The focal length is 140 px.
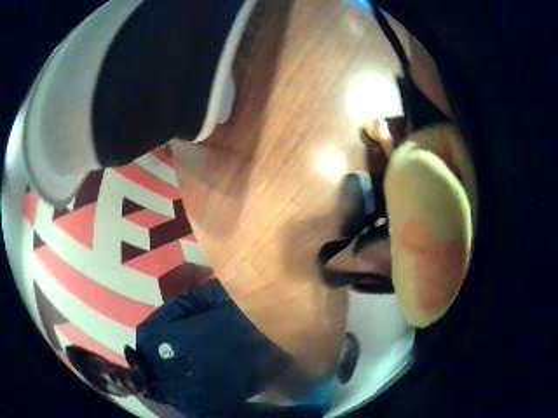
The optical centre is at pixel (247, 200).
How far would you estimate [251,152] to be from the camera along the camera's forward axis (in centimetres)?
9.0

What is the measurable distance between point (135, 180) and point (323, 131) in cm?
207.0

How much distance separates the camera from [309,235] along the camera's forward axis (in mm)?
78

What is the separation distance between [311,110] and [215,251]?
15.7cm

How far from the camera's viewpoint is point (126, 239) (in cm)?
95.8

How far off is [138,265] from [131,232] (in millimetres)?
367

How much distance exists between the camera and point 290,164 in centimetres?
7.6

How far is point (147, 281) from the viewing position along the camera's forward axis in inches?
31.52

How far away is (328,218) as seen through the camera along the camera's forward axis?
7.0cm

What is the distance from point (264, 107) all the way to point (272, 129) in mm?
17

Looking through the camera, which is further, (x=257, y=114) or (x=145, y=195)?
(x=145, y=195)

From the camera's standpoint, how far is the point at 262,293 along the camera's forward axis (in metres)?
0.116

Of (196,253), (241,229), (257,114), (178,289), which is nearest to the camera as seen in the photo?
(257,114)

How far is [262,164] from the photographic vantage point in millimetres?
88

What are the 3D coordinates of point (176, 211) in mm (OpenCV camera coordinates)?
(-853, 142, 1522)

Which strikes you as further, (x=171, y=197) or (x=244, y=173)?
(x=171, y=197)

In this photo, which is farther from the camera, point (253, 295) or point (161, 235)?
point (161, 235)

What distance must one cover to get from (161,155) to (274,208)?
2621 mm

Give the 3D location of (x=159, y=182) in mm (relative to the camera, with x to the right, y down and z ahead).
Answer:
(-1225, -251, 1670)

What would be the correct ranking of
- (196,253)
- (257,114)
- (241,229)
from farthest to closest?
1. (196,253)
2. (241,229)
3. (257,114)

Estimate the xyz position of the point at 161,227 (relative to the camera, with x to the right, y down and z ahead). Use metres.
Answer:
(-0.910, 0.291, 1.262)

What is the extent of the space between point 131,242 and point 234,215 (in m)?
1.415

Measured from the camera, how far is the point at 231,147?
9.9 centimetres
